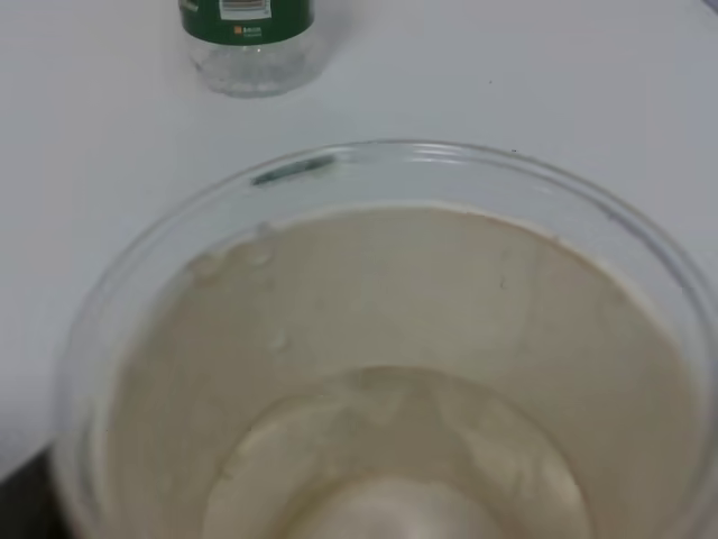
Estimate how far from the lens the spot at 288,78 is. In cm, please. 31 cm
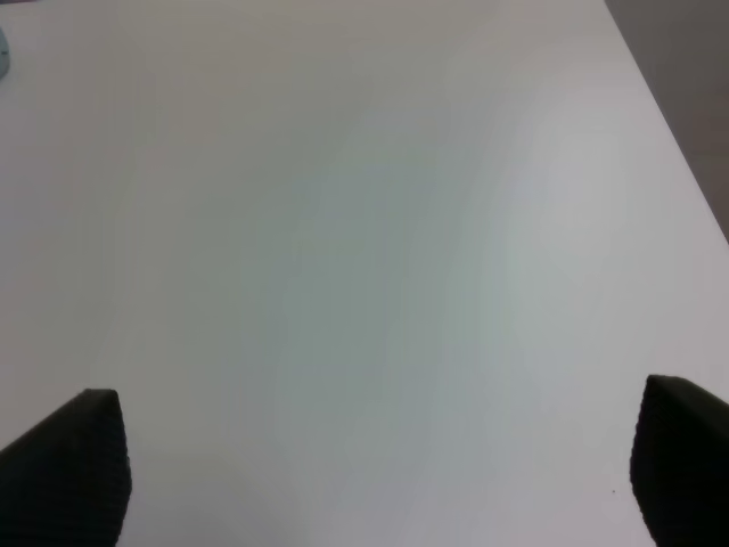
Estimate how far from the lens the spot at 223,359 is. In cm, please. 40 cm
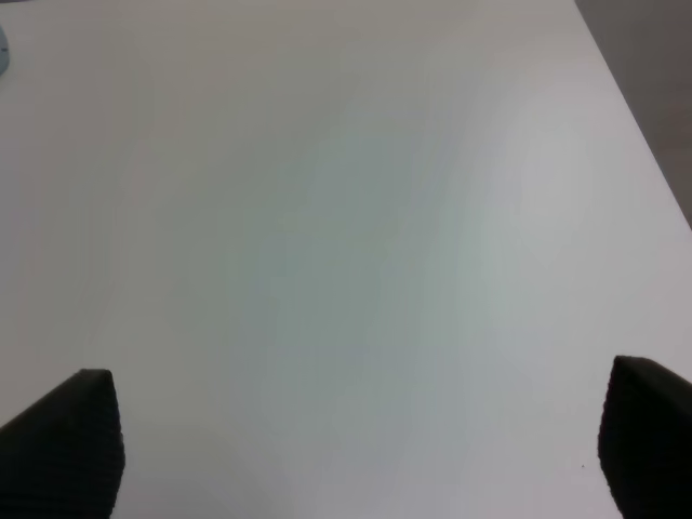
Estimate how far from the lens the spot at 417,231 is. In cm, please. 45 cm
